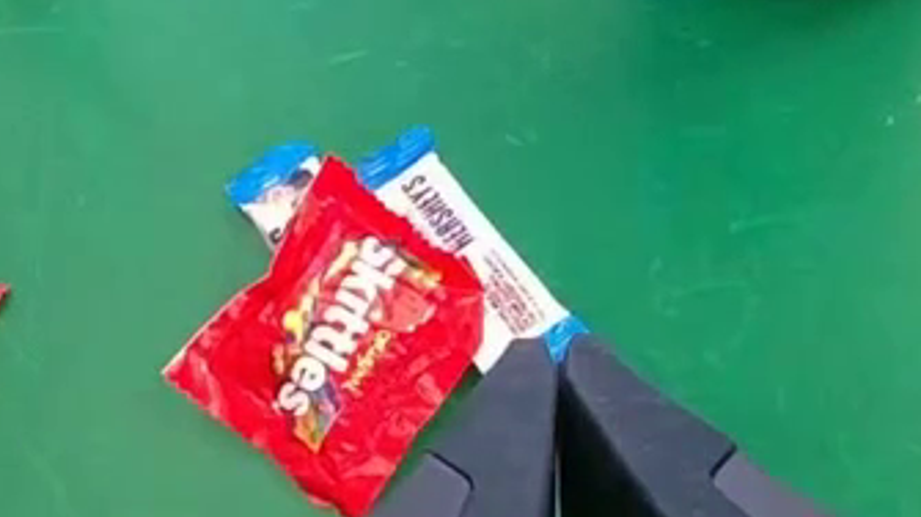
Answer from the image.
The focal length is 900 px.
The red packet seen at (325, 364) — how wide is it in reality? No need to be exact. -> 6 centimetres
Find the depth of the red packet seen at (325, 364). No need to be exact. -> 25 centimetres
